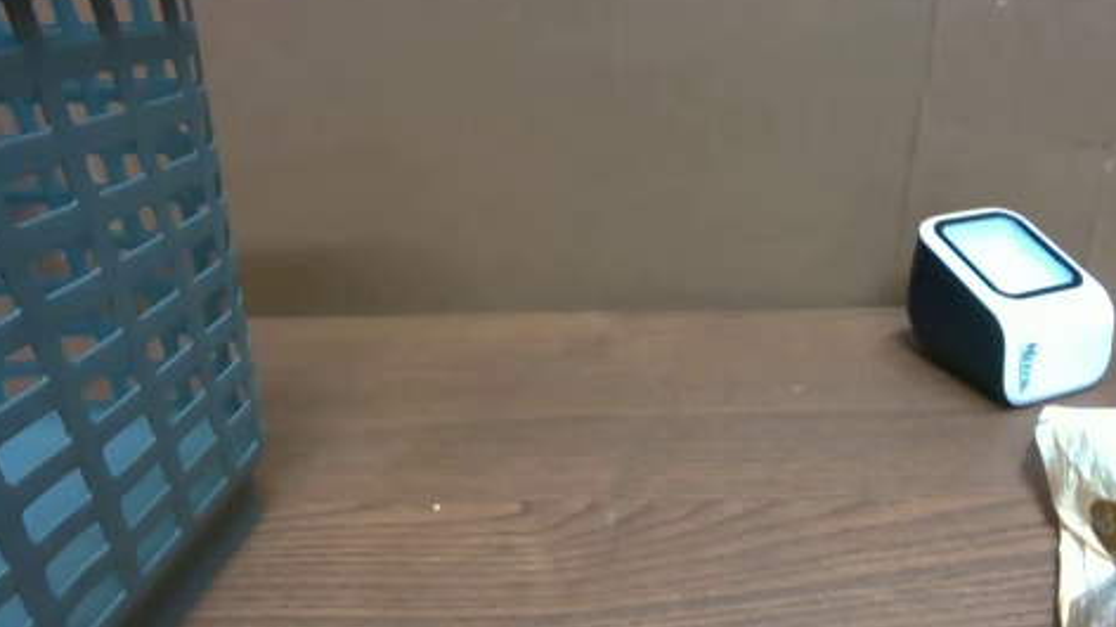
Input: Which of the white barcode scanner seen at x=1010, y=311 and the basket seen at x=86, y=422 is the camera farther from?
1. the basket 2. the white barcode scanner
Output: 2
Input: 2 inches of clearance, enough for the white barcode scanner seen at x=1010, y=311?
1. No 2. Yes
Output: 1
